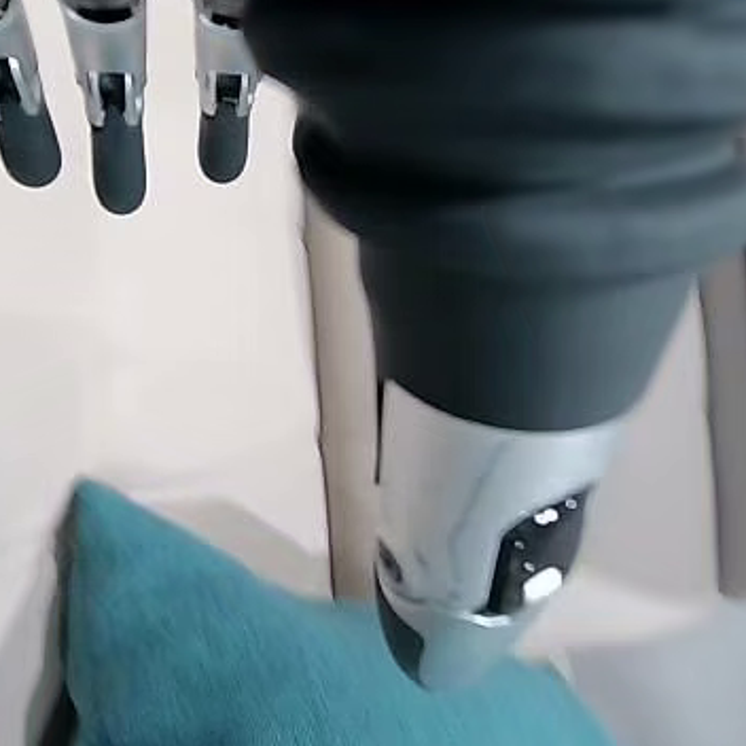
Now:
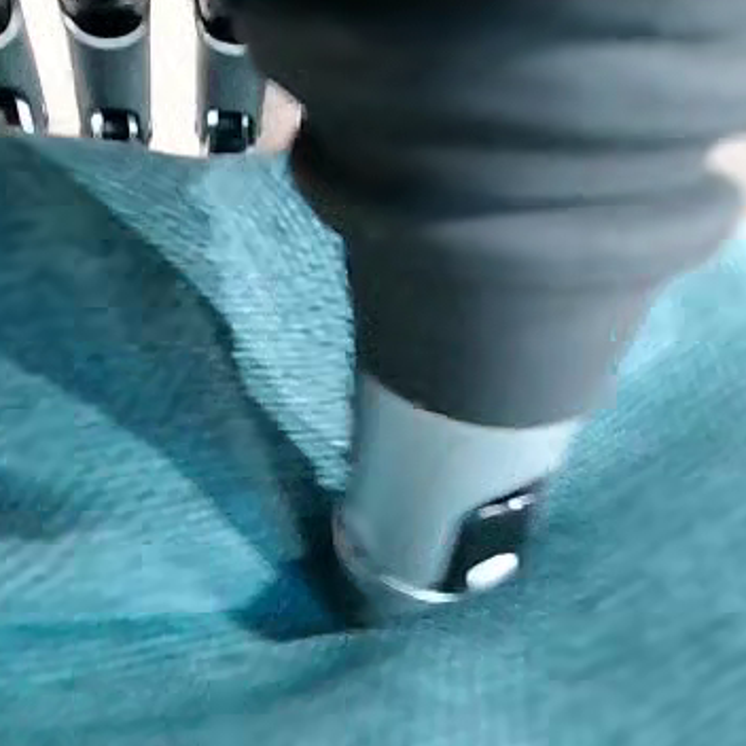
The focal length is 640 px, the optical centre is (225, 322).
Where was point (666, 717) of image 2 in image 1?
out of view
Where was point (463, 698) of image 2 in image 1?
out of view
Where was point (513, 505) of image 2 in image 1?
on the gripper
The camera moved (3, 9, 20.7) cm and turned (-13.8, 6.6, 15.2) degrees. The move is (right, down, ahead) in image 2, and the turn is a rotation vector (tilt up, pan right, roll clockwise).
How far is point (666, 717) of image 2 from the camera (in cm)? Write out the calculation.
Match in image 1: out of view, so can't triangulate
Estimated depth ≈ 9.0 cm
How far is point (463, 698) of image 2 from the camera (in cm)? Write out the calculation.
Match in image 1: out of view, so can't triangulate
Estimated depth ≈ 9.0 cm
